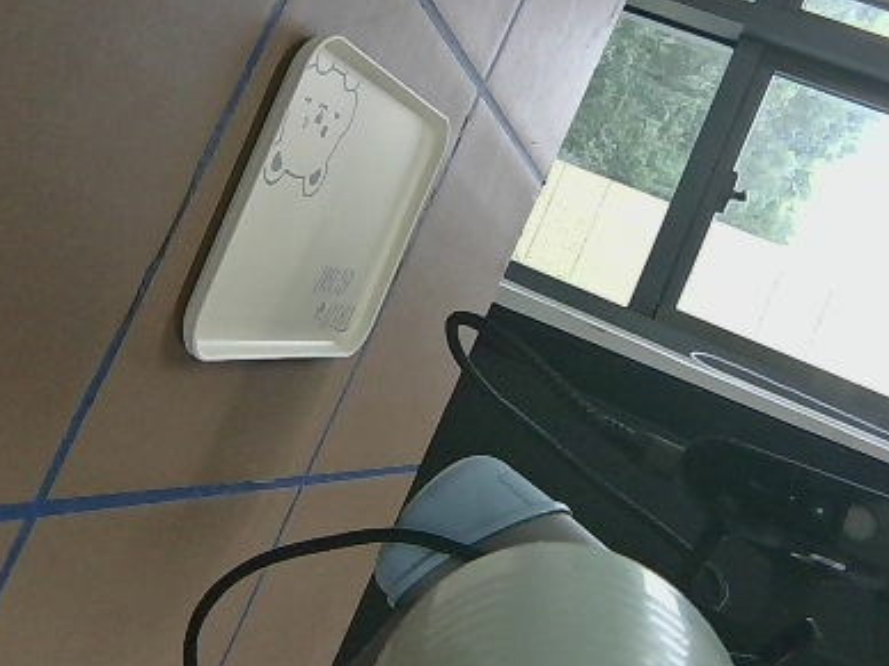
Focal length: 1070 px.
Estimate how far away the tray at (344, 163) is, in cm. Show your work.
True size ≈ 22.3 cm
Opposite edges: (260, 357), (384, 69)
Size in the image = √((384 - 260)² + (357 - 69)²) = 314 px
Distance = focal length × true size / size in the image = 1070 × 22.3 / 314 = 76.0 cm
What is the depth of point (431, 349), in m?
1.183
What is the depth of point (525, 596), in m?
0.279
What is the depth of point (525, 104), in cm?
116.2
